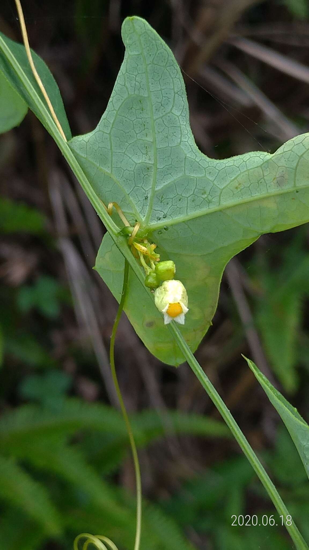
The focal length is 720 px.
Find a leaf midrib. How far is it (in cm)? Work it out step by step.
Pixel: (153, 134)
Endpoints: (132, 21), (147, 222)
Size in pixels = √((147 − 132)² + (222 − 21)²) = 202 px
Real size ≈ 4.1 cm
Distance = focal length × real size / size in pixels = 720 × 4.1 / 202 = 14.6 cm
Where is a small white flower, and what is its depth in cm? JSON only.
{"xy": [172, 301], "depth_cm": 13.5}
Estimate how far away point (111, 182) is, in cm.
14.4
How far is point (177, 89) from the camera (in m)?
0.139
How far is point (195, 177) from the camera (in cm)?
14.2
